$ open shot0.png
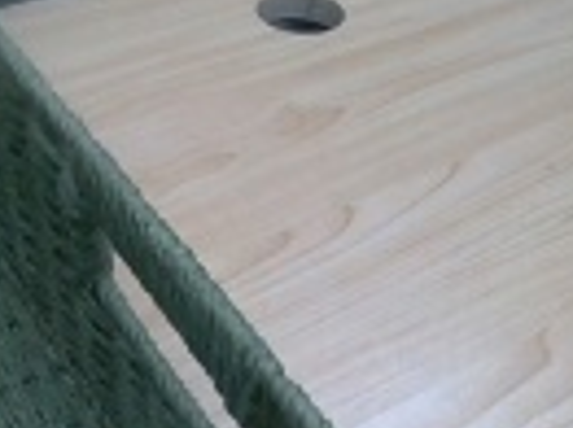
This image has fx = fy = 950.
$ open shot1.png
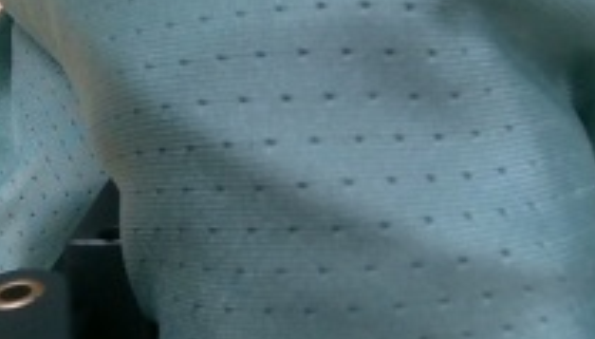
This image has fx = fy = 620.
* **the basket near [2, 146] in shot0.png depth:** 29.9 centimeters
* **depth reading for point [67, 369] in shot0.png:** 32.6 centimeters
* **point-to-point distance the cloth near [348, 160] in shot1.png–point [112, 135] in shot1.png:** 2.7 centimeters
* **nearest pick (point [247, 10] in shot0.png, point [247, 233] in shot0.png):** Point [247, 233] in shot0.png
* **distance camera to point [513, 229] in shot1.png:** 6.4 centimeters
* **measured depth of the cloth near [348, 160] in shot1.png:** 6.1 centimeters
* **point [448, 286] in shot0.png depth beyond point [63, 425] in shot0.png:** 8.4 centimeters
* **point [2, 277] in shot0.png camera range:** 35.5 centimeters
